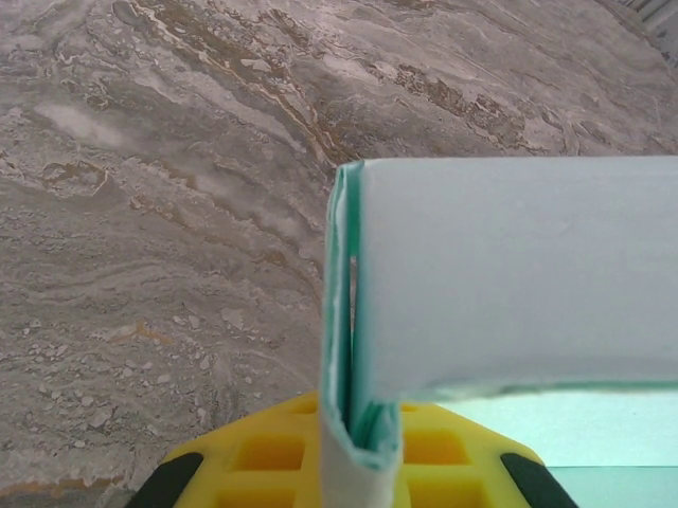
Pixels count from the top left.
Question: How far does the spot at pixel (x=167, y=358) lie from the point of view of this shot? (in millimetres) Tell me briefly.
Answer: 157 millimetres, roughly.

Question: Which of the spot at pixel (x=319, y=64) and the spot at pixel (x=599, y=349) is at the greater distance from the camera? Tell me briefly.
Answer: It would be the spot at pixel (x=319, y=64).

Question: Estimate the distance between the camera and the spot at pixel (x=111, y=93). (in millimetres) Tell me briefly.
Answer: Approximately 185 millimetres.

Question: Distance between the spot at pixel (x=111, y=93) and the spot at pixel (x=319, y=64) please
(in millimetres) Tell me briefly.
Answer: They're about 120 millimetres apart.

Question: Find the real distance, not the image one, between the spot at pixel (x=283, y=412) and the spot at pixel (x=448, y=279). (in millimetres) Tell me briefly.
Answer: approx 39 millimetres

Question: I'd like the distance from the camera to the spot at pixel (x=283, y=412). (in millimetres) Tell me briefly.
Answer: It's 76 millimetres away.

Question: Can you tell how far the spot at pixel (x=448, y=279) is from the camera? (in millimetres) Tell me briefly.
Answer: Depth: 75 millimetres.

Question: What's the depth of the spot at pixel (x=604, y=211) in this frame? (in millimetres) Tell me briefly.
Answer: Somewhere near 83 millimetres.

